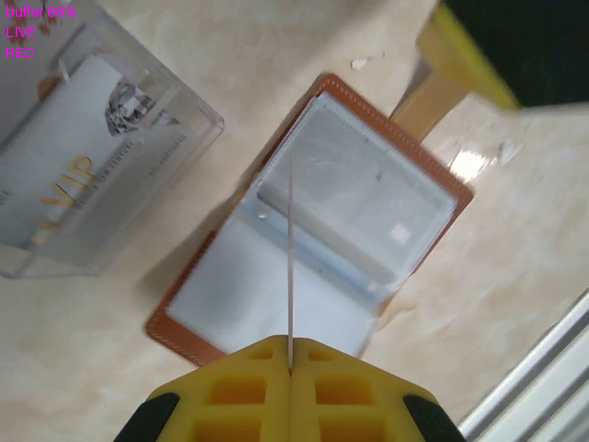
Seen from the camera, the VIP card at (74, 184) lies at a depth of 15.2 centimeters.
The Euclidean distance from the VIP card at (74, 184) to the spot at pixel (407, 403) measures 15.2 centimeters.
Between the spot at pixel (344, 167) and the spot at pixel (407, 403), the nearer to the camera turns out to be the spot at pixel (407, 403).
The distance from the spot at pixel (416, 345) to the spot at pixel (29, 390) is 21.7 centimeters.
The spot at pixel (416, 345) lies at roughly 21.3 centimeters from the camera.
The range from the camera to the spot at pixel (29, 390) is 19.3 centimeters.
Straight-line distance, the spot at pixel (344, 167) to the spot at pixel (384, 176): 2.2 centimeters.
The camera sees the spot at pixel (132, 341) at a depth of 19.5 centimeters.
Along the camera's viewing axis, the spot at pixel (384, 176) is 18.6 centimeters out.
